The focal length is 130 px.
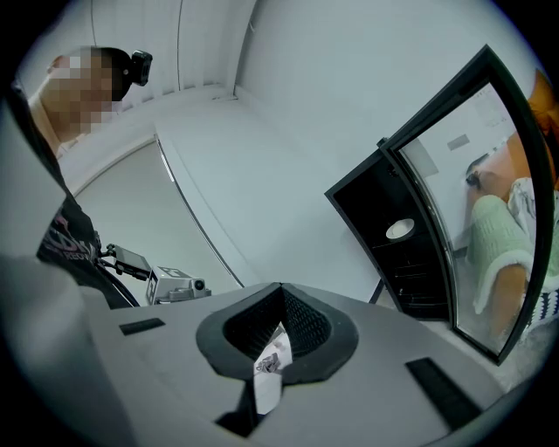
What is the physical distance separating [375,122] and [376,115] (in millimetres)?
47

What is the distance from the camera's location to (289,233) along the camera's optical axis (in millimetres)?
880

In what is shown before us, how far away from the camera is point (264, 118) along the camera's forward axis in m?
1.277

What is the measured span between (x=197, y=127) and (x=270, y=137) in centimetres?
71.2

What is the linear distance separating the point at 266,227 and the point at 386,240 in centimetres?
69.1

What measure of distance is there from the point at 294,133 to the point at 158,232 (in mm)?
1421

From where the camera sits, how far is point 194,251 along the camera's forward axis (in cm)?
76.0

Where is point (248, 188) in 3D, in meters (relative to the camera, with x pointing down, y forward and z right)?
(-0.225, 0.904, -0.228)

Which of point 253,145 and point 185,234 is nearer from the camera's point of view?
point 185,234

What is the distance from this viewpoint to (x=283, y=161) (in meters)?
1.087

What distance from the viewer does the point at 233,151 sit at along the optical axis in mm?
979

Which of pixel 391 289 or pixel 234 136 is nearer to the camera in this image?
pixel 391 289

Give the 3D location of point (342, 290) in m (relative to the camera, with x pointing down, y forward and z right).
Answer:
(0.514, 0.844, 0.452)

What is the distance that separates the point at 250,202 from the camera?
873mm

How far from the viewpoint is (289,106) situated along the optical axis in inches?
39.94

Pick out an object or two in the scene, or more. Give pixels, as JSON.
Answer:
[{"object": "white printed slip", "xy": [267, 371]}]

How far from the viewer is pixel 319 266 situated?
859mm
